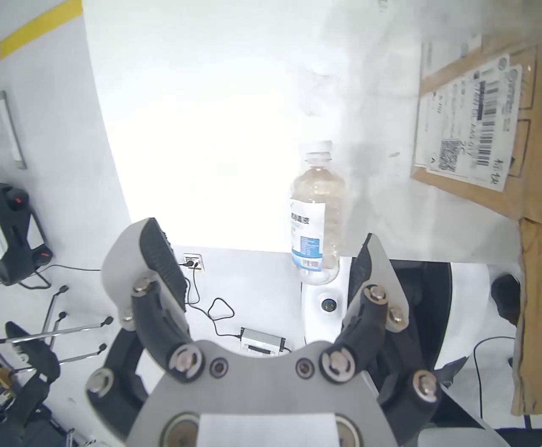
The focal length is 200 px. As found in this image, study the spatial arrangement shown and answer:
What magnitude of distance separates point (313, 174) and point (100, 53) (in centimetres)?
36.8

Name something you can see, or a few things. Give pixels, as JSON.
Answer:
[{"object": "clear white-capped plastic bottle", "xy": [314, 211]}]

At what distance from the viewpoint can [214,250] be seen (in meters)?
1.098

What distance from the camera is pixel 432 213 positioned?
26.3 cm

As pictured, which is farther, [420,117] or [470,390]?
[470,390]

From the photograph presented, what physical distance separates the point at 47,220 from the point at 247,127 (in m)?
1.779

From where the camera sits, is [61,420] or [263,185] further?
[61,420]

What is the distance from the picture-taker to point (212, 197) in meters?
0.325

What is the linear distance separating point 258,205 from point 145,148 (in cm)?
20.6

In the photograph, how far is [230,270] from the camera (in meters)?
1.115

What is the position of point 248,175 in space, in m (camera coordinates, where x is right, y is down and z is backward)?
(-0.022, -0.073, -0.299)

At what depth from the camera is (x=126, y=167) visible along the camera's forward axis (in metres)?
0.339

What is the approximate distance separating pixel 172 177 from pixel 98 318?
6.084 ft

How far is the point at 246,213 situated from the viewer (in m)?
0.322

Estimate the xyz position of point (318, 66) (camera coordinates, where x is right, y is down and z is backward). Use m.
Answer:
(0.065, -0.189, -0.233)

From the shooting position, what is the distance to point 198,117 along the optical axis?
0.933 feet

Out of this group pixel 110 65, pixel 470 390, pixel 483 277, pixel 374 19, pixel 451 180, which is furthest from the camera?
pixel 470 390

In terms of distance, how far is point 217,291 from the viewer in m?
1.182
